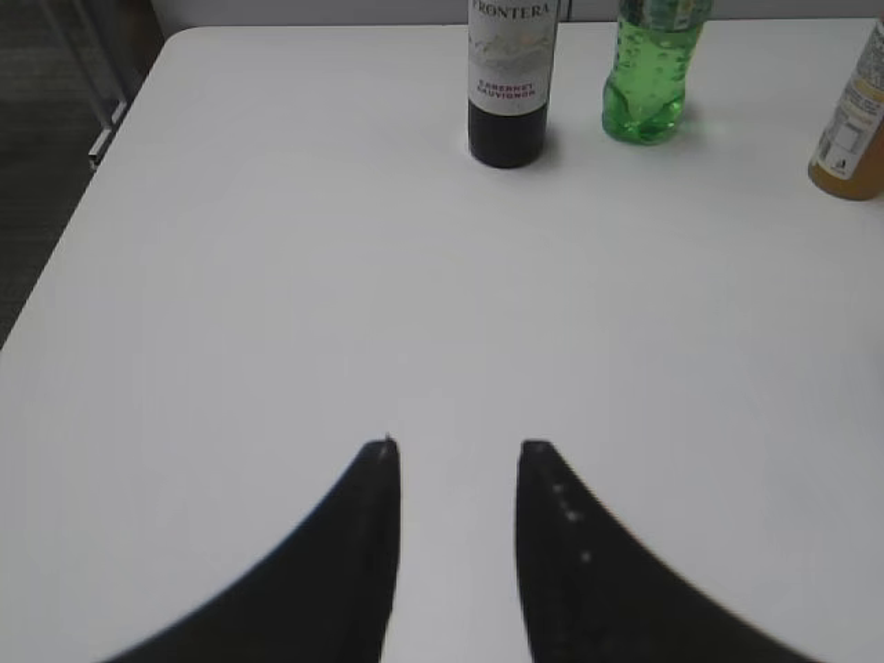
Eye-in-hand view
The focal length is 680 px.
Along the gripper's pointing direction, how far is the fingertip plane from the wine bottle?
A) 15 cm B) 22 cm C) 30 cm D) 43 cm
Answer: D
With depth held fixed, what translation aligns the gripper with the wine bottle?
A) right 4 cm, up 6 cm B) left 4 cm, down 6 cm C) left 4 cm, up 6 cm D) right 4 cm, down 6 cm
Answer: A
